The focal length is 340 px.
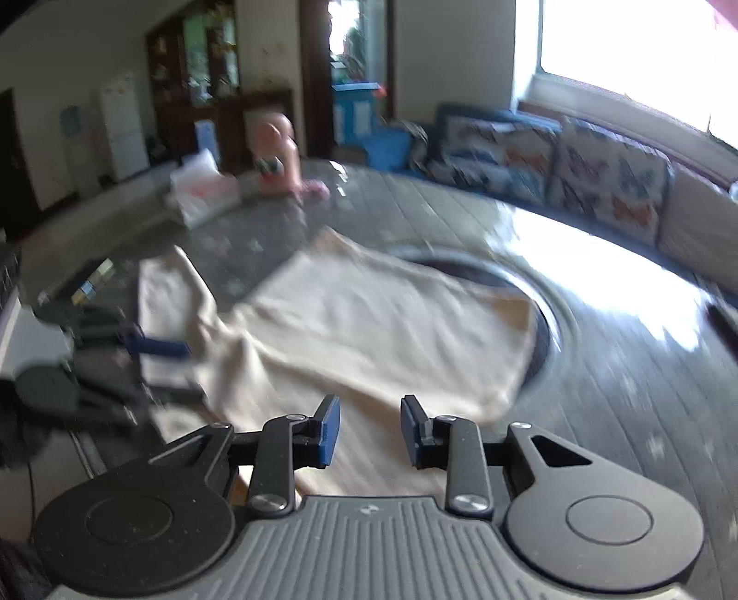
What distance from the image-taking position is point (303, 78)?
7.267 ft

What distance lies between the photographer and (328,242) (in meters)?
0.437

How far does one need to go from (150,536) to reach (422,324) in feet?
1.048

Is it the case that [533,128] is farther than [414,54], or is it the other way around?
[414,54]

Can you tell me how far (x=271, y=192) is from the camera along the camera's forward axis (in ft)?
1.980

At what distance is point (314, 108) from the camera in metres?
2.424

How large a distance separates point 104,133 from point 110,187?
721mm

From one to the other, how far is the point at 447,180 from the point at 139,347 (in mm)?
1624

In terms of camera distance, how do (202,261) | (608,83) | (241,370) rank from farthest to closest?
1. (608,83)
2. (202,261)
3. (241,370)

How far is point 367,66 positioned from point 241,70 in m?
1.745

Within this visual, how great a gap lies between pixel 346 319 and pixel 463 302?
13.1cm

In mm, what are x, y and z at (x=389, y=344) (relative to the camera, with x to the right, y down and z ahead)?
(18, 23, 324)

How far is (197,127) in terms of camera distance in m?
3.518

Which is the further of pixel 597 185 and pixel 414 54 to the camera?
pixel 414 54

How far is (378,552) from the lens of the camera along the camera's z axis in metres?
0.045

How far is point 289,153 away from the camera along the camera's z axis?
0.568 meters

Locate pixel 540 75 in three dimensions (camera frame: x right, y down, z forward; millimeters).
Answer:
(1236, -1771, 1792)

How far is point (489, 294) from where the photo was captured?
37.8cm

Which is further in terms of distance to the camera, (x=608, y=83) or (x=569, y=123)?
(x=608, y=83)

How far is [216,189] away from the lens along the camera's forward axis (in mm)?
538

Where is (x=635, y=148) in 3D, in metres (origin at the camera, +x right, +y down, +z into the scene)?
(1.287, -0.835, 1.136)

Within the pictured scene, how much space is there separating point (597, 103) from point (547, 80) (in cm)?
39.5

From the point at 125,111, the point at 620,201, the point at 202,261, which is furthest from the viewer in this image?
the point at 125,111
